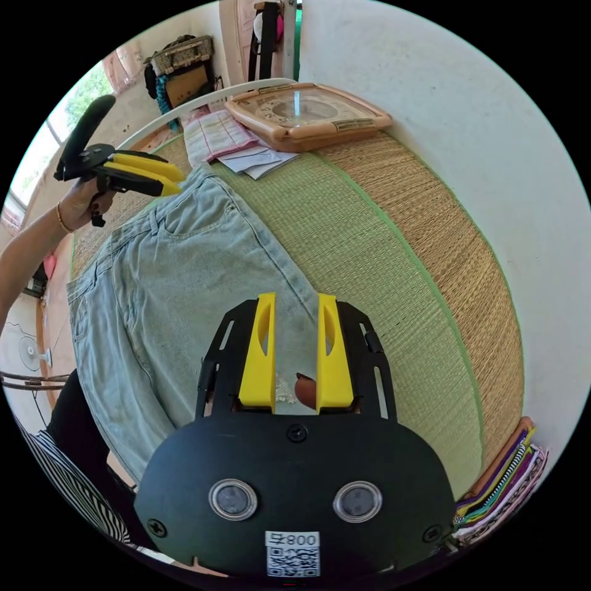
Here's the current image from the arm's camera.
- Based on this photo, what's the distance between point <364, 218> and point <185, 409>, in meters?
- ~0.415m
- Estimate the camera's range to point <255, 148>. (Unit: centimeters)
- ~28.3cm
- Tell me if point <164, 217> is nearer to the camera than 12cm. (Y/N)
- N
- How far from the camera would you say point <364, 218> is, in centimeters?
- ~25.4cm
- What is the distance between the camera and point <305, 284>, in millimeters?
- ~235mm
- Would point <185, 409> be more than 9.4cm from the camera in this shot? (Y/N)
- Y
